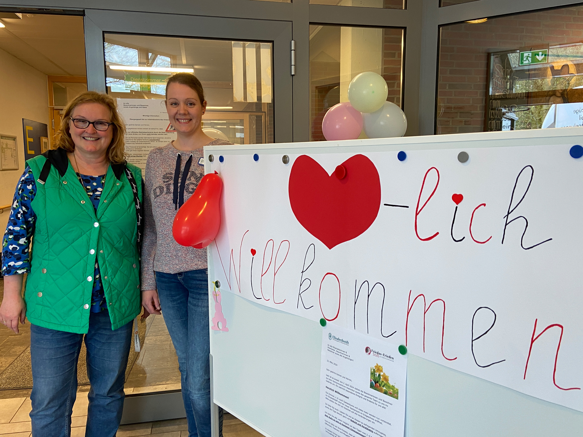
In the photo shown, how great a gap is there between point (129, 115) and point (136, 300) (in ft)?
3.24

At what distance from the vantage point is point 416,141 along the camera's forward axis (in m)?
0.77

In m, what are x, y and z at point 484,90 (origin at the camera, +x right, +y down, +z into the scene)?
(1.06, -0.70, 2.22)

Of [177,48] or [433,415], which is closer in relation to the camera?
[433,415]

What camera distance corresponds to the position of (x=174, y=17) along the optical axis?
1.95 meters

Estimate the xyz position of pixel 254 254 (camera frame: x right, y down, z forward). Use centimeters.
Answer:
(-10, 10, 113)

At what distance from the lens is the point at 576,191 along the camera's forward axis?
601 millimetres

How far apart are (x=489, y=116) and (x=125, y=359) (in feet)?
7.10

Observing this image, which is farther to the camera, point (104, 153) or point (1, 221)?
point (1, 221)

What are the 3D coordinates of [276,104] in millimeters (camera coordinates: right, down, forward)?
(-78, -593, 2100)

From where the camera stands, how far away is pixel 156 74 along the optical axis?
2047mm

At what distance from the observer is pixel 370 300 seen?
878 millimetres

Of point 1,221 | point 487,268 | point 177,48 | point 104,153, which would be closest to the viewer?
point 487,268

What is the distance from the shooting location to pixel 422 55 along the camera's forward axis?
2.18 metres

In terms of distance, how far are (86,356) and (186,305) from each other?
467 millimetres

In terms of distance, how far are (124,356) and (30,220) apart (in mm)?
619

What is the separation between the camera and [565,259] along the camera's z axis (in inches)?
24.3

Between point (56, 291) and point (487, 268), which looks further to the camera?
point (56, 291)

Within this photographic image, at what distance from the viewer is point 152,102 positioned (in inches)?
80.7

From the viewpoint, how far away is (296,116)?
83.7 inches

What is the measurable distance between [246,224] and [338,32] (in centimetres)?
146

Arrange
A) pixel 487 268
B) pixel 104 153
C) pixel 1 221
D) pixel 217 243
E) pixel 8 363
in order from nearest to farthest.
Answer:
pixel 487 268, pixel 217 243, pixel 104 153, pixel 8 363, pixel 1 221

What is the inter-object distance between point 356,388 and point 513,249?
47 centimetres
